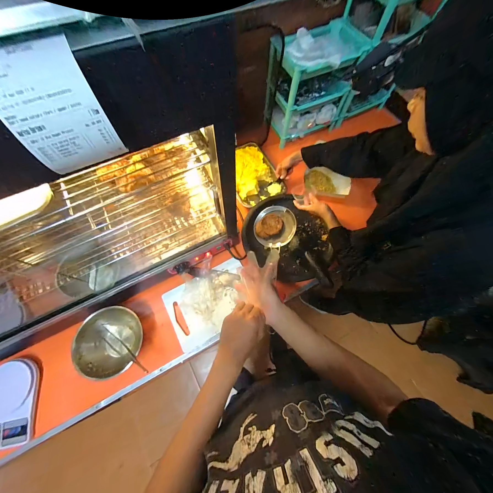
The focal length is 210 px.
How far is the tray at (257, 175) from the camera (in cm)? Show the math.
Endpoints: (239, 146), (264, 199)
Physical size ≈ 25.0 cm
Apparent size = sqrt((264 - 239)^2 + (199 - 146)^2) = 59 px
Distance = focal length * physical size / apparent size = 210 * 25.0 / 59 = 89.0 cm
